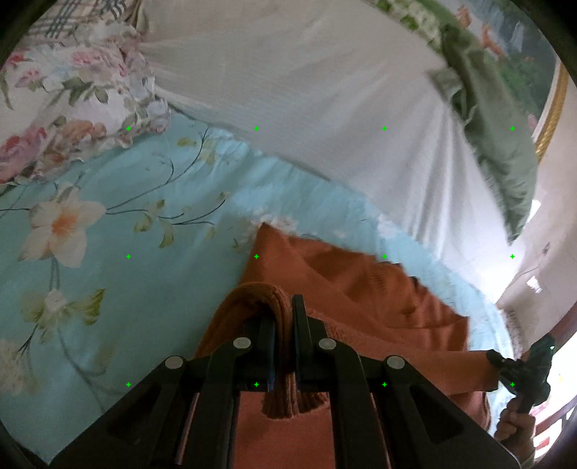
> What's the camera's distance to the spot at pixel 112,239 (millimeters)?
170 mm
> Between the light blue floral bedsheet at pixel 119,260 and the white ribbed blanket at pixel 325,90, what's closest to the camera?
the light blue floral bedsheet
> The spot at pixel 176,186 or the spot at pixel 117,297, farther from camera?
the spot at pixel 176,186
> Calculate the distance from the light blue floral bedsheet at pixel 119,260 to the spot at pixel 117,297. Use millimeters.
38 mm
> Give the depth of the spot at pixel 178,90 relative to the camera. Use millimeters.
305 mm
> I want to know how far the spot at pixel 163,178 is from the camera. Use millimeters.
240 mm
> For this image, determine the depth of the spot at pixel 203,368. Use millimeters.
68 mm
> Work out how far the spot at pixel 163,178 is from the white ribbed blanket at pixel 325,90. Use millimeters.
289 mm
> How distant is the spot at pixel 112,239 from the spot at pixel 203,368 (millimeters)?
179 mm
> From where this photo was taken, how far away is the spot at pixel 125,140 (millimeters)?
233 mm
